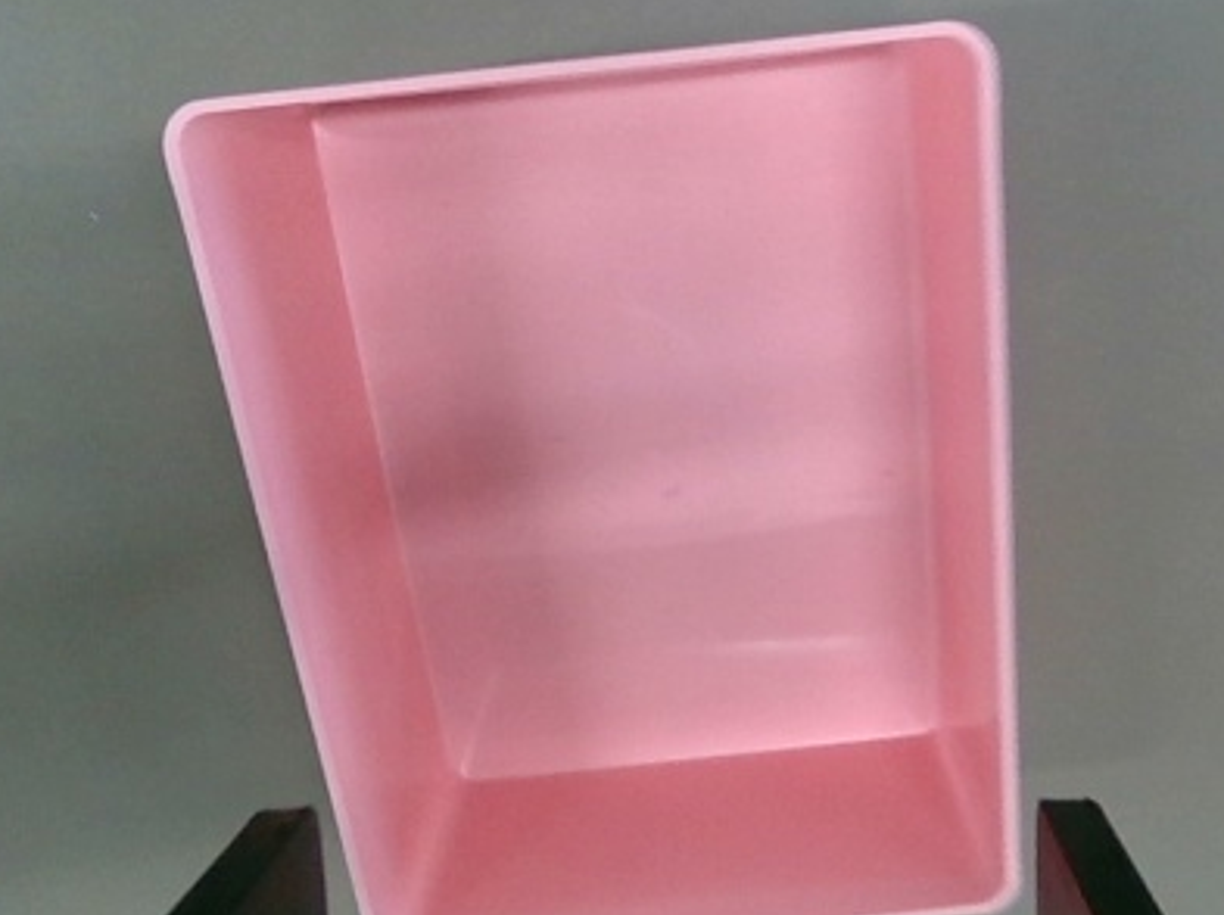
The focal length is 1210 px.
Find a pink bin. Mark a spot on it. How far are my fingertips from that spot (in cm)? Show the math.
Where the fingertips would meet: at (681, 823), depth ≈ 16.4 cm
Pink bin: at (612, 350), depth ≈ 47.2 cm
Forward = object depth − fingertip depth = 47.2 − 16.4 = 30.8 cm
Right of the fingertips ≈ -4.7 cm
Down from the fingertips ≈ -7.3 cm
Straight-line distance = √(forward² + right² + down²) = √(30.8² + (-4.7)² + (-7.3)²) = 32.0 cm
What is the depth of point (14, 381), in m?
0.46
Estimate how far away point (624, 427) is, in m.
0.48
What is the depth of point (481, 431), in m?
0.48
